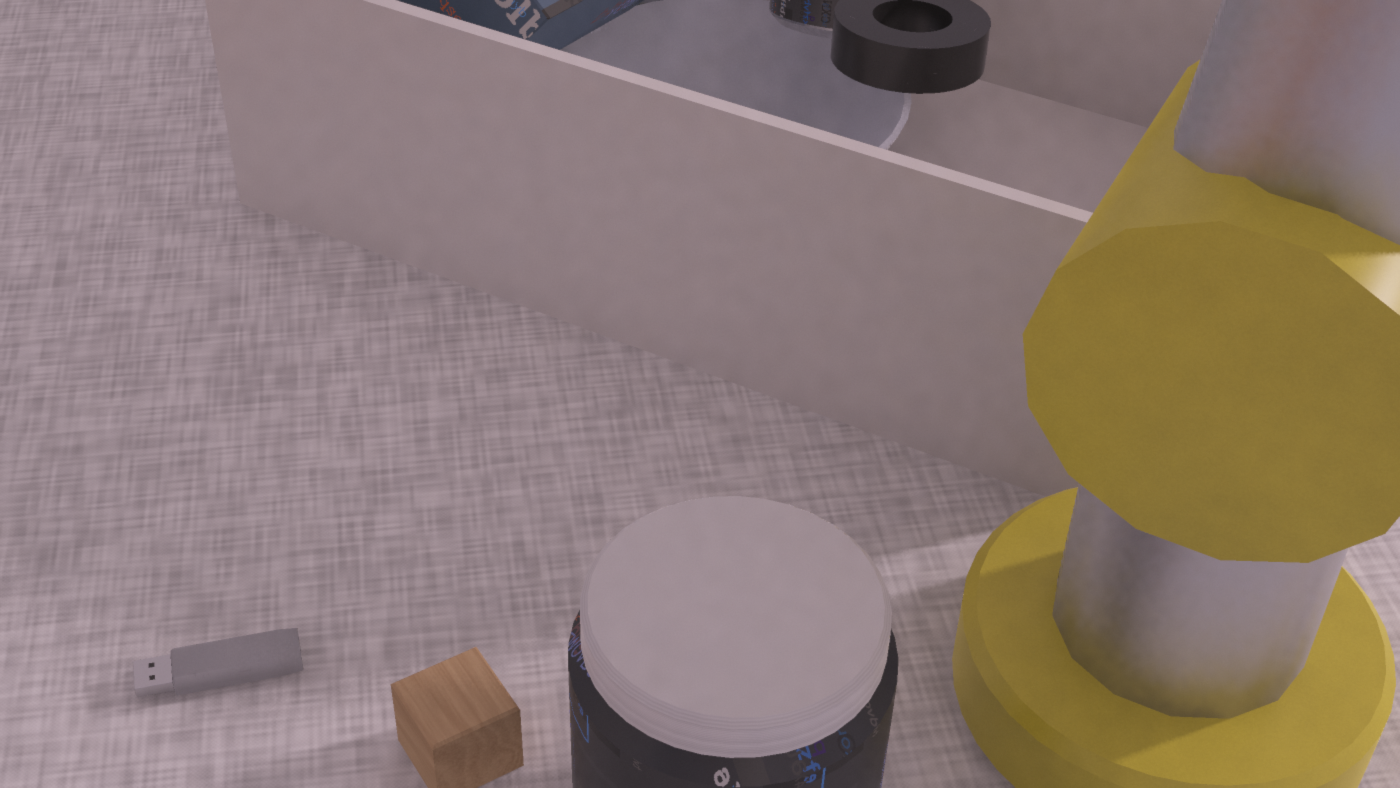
Camera-wise, the surface at (172, 315) or the block at (458, 723), which is closer?
A) the surface at (172, 315) B) the block at (458, 723)
B) the block at (458, 723)
The surface at (1365, 76) — depth?
A) 0.391 m B) 0.572 m
A) 0.391 m
Give the depth of the USB stick at (220, 663) relative to the camera.
A) 1.602 m B) 2.674 m C) 0.575 m D) 0.959 m
C) 0.575 m
